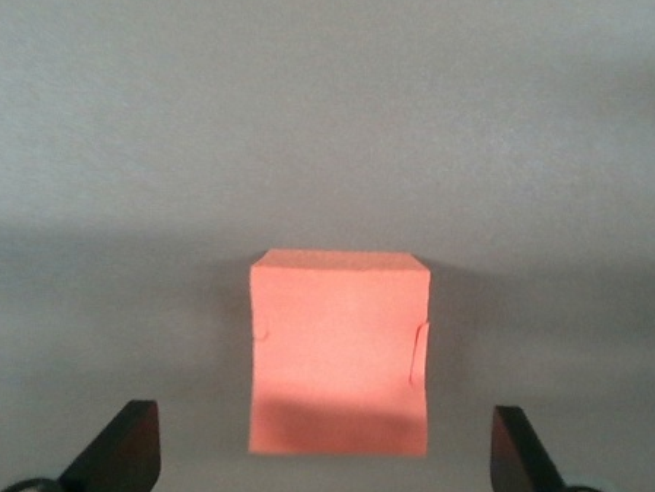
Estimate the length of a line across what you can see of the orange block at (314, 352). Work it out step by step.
Real size: about 5.6 cm
Edge pixels: (253, 352), (426, 352)
Size in the image = 426 - 253 = 173 px
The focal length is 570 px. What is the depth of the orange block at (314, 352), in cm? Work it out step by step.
Depth = focal length * real size / size in the image = 570 * 5.6 / 173 = 18.5 cm
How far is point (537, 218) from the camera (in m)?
0.241
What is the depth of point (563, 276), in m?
0.242
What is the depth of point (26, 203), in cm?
23.5
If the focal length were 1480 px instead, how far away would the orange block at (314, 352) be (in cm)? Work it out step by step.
Depth = focal length * real size / size in the image = 1480 * 5.6 / 173 = 47.9 cm
